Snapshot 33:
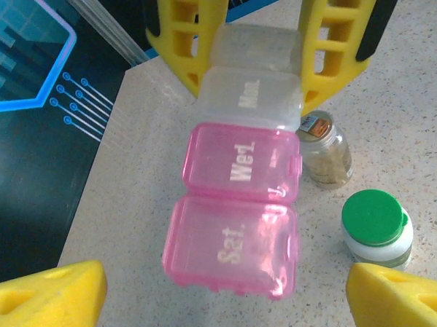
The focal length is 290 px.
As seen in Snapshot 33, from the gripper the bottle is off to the right.
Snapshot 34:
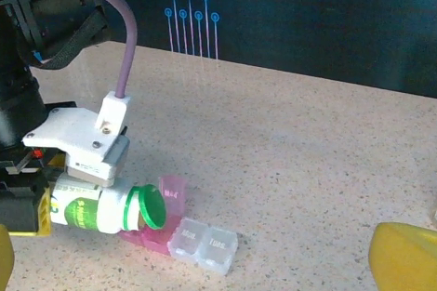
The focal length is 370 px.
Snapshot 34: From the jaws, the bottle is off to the left as seen in the photo.
